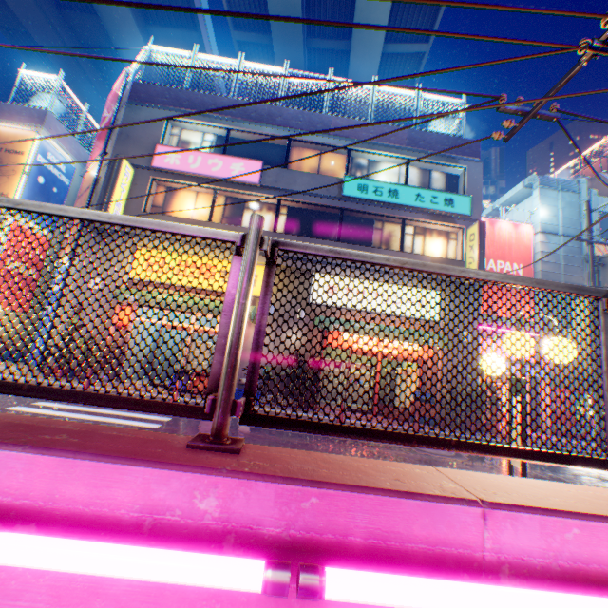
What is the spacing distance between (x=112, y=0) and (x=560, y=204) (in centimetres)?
1963

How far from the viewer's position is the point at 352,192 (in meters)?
13.2

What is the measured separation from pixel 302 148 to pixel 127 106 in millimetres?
7851

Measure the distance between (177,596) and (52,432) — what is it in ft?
3.00

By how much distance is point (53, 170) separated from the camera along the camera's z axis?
54.9 ft

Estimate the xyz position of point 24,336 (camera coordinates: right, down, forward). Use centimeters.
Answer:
(-1514, 177, 1645)

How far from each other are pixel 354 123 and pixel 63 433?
51.7 feet

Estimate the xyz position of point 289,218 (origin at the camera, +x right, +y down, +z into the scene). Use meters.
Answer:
(-0.66, -3.84, 13.59)

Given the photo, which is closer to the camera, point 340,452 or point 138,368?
point 340,452

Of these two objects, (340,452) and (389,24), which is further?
(389,24)

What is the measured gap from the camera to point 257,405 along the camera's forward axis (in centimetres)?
1023

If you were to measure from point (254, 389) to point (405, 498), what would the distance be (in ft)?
3.11

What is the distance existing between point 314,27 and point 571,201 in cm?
2002

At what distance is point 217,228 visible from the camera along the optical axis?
1256cm

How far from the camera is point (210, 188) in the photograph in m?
13.0

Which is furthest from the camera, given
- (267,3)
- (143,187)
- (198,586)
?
(267,3)

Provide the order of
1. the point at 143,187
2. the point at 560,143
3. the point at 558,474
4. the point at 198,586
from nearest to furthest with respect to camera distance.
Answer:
the point at 198,586 → the point at 558,474 → the point at 143,187 → the point at 560,143

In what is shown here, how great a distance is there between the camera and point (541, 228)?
15.2m

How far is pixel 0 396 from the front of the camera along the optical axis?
739 cm

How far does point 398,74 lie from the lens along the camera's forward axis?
23844 mm

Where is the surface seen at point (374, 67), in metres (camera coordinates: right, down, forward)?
(5.10, -17.01, 21.91)

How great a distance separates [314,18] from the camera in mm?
20781

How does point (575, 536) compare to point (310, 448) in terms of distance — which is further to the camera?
point (310, 448)
